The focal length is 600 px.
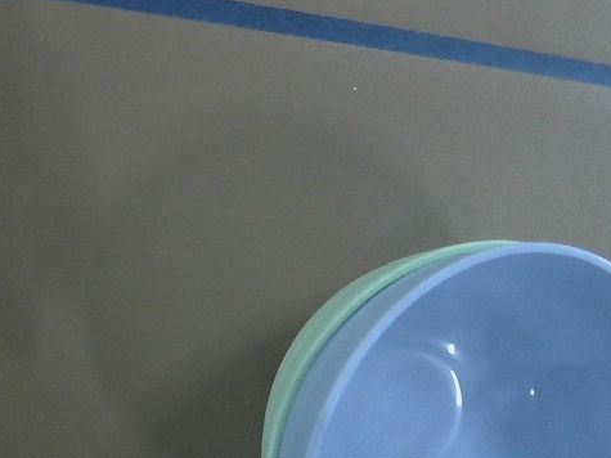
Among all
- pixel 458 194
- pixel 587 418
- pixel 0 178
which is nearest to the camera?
pixel 0 178

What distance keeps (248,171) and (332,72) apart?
5.3 cm

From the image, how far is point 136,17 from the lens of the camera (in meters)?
0.22

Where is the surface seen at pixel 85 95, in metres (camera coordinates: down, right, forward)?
(-0.049, -0.081, 0.217)

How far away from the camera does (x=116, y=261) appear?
223mm

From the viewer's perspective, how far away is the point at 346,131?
0.25 metres

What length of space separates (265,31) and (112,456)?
17.6 centimetres

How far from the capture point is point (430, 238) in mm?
263

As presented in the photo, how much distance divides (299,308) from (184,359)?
5.1 centimetres

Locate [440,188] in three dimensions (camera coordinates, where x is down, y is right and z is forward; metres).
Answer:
(-0.017, 0.058, 0.263)

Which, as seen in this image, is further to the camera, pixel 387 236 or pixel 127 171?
pixel 387 236

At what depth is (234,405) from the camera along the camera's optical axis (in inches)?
9.41

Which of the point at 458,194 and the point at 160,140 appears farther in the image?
the point at 458,194

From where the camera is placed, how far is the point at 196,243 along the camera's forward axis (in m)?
0.23

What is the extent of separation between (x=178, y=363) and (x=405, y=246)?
107mm

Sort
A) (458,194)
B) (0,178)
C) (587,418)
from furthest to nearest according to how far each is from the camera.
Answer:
(458,194)
(587,418)
(0,178)

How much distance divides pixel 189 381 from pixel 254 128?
104 mm

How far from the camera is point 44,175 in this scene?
0.701 feet

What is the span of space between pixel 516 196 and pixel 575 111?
4.8 cm

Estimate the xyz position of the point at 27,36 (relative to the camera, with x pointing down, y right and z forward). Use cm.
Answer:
(-6.9, -9.9, 21.0)

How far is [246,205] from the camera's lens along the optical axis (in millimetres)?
237

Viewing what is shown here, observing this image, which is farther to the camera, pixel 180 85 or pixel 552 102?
pixel 552 102

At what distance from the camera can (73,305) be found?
0.717 ft
